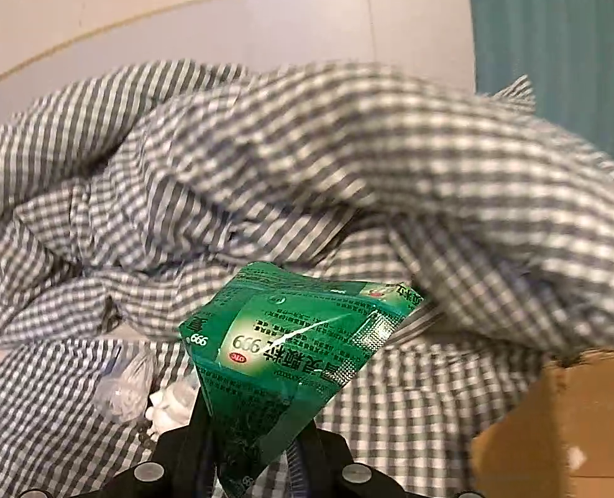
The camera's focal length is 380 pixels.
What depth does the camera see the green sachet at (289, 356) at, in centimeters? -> It's 8.8 centimeters away.
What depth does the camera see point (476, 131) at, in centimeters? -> It's 27.4 centimeters away.
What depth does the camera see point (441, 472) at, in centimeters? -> It's 29.8 centimeters away.
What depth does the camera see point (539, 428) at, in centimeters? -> It's 19.4 centimeters away.
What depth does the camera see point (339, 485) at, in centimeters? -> It's 7.2 centimeters away.
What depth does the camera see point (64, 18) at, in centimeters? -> It's 103.1 centimeters away.
